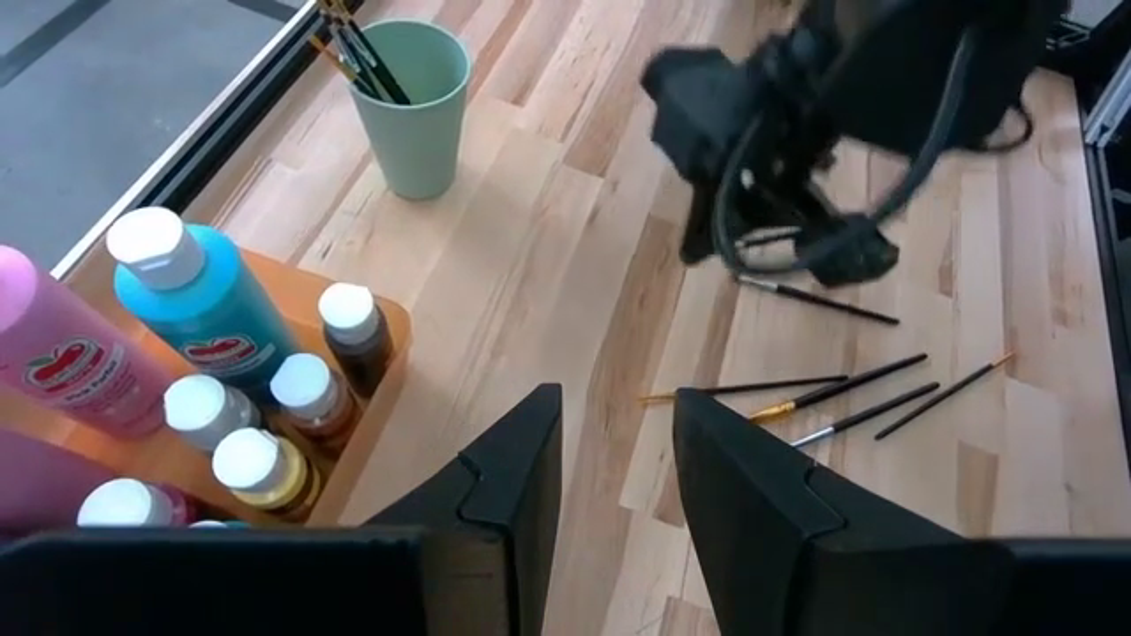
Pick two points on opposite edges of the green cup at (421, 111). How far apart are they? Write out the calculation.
Actual span ≈ 6.8 cm
Opposite edges: (353, 101), (462, 117)
Span in the image = √((462 − 353)² + (117 − 101)²) = 110 px
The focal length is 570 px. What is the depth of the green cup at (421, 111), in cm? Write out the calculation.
Distance = focal length × actual span ÷ span in the image = 570 × 6.8 ÷ 110 = 35.2 cm
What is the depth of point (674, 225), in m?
0.47
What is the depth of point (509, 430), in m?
0.08
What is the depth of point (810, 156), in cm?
28.9
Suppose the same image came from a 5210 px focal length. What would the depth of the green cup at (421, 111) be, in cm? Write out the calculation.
Distance = focal length × actual span ÷ span in the image = 5210 × 6.8 ÷ 110 = 322.1 cm
